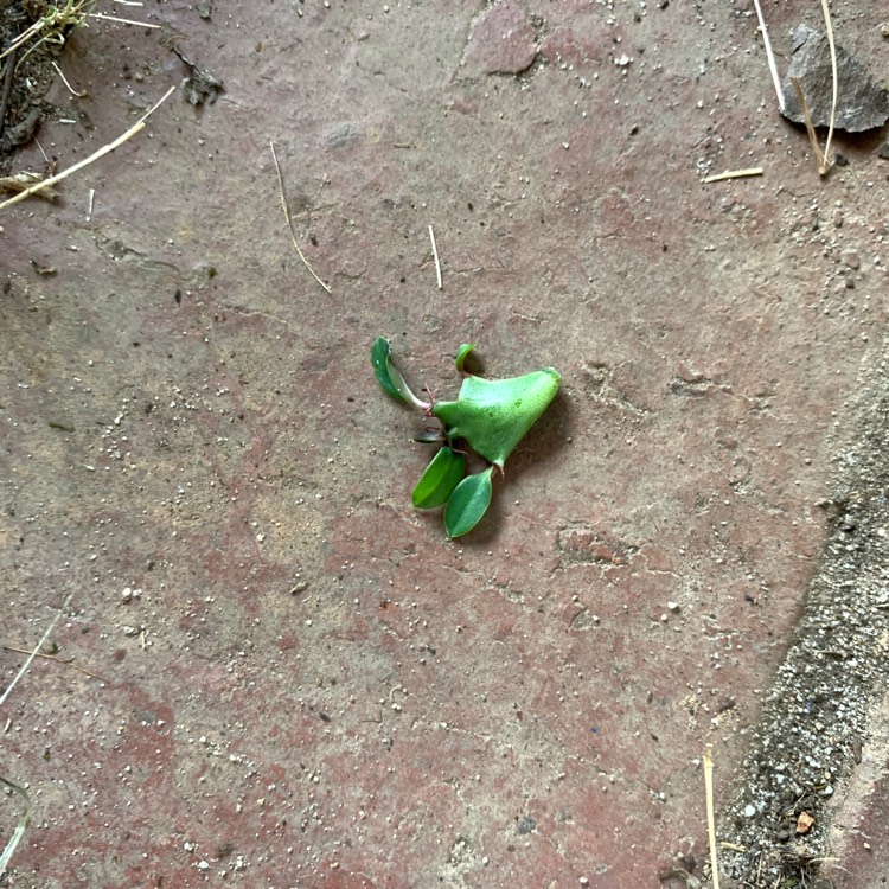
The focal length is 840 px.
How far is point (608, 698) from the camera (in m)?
0.247
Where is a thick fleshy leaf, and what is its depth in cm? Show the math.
Position in the image: (498, 411)
Endpoints: (447, 433), (561, 381)
Size in pixels = √((561 - 447)² + (433 - 381)²) = 125 px
Real size ≈ 3.7 cm
Distance = focal length × real size / size in pixels = 840 × 3.7 / 125 = 24.9 cm
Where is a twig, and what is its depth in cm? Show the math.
Position in the image: (290, 222)
Endpoints: (269, 142), (327, 292)
Size in pixels = √((327 - 269)² + (292 - 142)²) = 161 px
Real size ≈ 4.8 cm
Distance = focal length × real size / size in pixels = 840 × 4.8 / 161 = 25.0 cm
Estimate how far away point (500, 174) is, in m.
0.249
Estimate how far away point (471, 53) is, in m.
0.247
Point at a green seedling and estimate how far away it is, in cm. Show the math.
Position in the image: (468, 427)
Endpoints: (449, 536), (473, 346)
Size in pixels = √((473 - 449)² + (536 - 346)²) = 192 px
Real size ≈ 5.6 cm
Distance = focal length × real size / size in pixels = 840 × 5.6 / 192 = 24.5 cm
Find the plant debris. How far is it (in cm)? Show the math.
Position in the image: (198, 82)
Endpoints: (172, 44), (212, 102)
Size in pixels = √((212 - 172)² + (102 - 44)²) = 70 px
Real size ≈ 2.1 cm
Distance = focal length × real size / size in pixels = 840 × 2.1 / 70 = 25.2 cm
